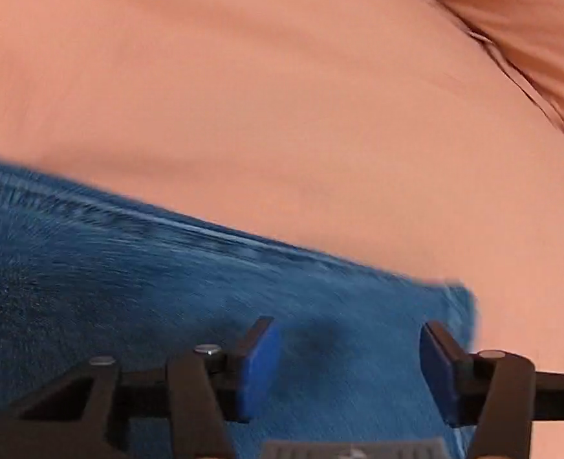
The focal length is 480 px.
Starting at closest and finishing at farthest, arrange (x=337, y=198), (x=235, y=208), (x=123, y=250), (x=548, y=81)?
(x=123, y=250)
(x=235, y=208)
(x=337, y=198)
(x=548, y=81)

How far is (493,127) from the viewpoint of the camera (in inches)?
14.62

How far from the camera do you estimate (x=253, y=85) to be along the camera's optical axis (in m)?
0.26

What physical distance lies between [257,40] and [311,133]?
0.219 feet

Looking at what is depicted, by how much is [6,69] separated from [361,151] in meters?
0.20

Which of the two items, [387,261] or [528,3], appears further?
[528,3]

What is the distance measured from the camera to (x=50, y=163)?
18.7 cm

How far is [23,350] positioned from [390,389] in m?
0.17

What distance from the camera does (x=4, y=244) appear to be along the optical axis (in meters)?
0.17

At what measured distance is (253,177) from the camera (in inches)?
9.28

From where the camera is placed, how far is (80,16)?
21.6cm

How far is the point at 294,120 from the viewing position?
26.2 cm

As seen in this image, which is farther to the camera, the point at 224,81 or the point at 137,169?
the point at 224,81

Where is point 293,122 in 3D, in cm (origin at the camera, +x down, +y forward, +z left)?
(-5.8, 26.1, -0.6)

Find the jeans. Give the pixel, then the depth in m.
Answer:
(70,270), 0.176 m

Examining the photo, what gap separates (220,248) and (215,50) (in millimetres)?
114

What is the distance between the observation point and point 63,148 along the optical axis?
19.2 cm

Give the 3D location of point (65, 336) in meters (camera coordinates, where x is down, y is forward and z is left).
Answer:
(0.040, 0.166, 0.083)
